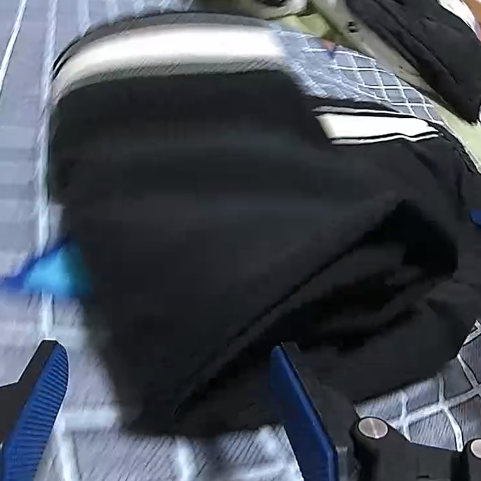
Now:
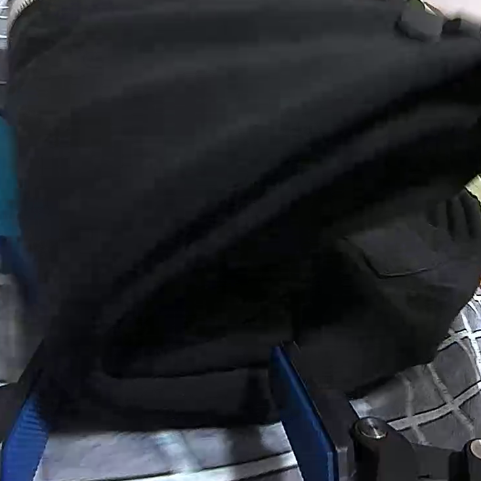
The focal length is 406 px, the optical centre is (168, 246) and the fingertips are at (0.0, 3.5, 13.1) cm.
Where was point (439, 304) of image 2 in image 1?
[466, 304]
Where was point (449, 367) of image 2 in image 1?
[475, 356]
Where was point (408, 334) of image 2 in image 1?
[439, 334]
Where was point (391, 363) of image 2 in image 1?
[426, 360]
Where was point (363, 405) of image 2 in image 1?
[405, 394]
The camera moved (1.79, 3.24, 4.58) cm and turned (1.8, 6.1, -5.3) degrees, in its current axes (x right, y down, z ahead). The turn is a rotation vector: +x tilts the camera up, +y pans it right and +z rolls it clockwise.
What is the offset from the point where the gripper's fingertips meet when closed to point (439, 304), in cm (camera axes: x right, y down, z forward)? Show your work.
Same point in image 1: (466, 304)
Lens distortion: too large to triangulate
Depth by eye ≈ 19.2 cm
Right of the camera ≈ 15.4 cm
Down from the camera ≈ 3.3 cm
Offset = (right, down, depth) - fingertips = (15.4, 3.3, 19.2) - (0.0, 3.5, 13.1) = (15.4, -0.2, 6.1) cm
Between the fingers? no
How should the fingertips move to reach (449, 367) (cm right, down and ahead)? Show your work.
Same point in image 1: (475, 356)
Lens distortion: too large to triangulate
Depth by eye ≈ 19.0 cm
Right of the camera ≈ 16.6 cm
Down from the camera ≈ 7.1 cm
Offset = (right, down, depth) - fingertips = (16.6, 7.1, 19.0) - (0.0, 3.5, 13.1) = (16.6, 3.6, 5.9) cm
Between the fingers? no
